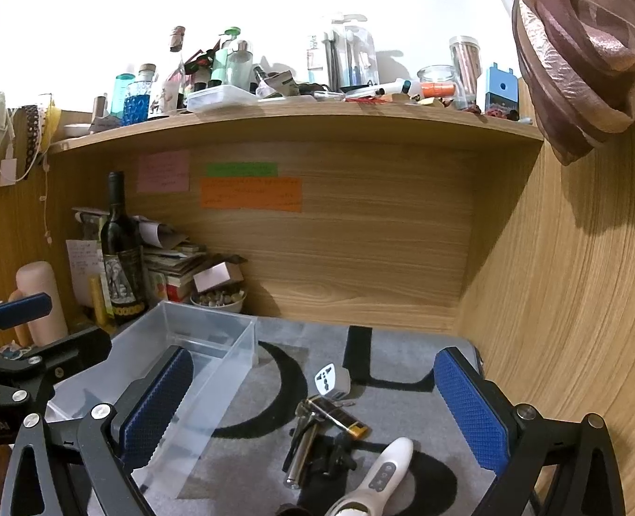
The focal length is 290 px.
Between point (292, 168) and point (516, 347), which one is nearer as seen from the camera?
point (516, 347)

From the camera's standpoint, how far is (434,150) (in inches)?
17.91

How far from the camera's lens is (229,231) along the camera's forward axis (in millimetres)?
559

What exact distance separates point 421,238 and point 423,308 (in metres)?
0.140

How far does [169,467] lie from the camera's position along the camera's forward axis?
17.2 cm

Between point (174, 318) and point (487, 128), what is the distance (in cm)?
49.8

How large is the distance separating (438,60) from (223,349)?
2.099ft

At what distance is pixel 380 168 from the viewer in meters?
0.484

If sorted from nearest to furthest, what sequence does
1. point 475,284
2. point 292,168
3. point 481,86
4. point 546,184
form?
point 546,184, point 481,86, point 475,284, point 292,168

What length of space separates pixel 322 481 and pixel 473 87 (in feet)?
1.814

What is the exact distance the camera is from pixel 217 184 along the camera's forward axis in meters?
0.537

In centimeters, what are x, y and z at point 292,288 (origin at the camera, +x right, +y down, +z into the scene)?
(-5.0, 6.0, 56.9)

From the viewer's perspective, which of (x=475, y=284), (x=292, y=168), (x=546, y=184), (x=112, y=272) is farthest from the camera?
(x=292, y=168)

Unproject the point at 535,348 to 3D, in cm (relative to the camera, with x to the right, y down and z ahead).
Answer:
(24.1, 9.6, 24.0)

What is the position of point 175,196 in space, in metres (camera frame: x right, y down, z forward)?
(-0.301, -0.133, 0.555)

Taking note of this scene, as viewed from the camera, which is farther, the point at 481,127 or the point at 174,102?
the point at 174,102

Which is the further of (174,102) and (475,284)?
(475,284)

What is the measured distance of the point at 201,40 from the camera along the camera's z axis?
0.470m

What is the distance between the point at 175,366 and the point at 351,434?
0.842 ft

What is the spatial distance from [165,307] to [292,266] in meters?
0.251

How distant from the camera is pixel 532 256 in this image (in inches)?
10.74

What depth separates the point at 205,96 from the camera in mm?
265

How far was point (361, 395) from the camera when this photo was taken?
1.147 ft
